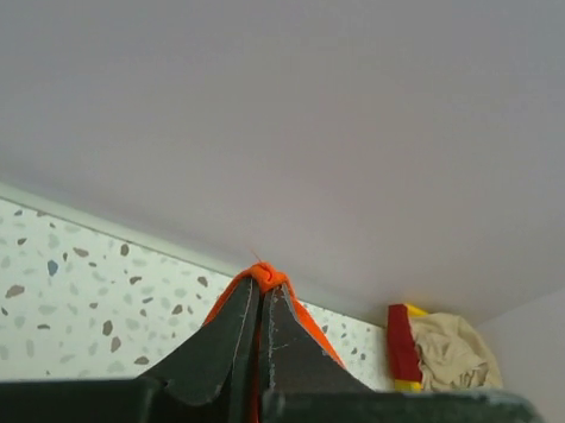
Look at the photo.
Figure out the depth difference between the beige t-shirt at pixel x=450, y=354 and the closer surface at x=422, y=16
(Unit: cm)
It's 43.3 cm farther away.

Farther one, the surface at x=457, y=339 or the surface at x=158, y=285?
It's the surface at x=457, y=339.

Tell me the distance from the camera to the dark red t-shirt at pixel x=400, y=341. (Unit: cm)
I'd estimate 85.7 cm.

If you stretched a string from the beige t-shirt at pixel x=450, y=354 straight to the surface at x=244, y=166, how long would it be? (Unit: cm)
About 57.0 cm apart.

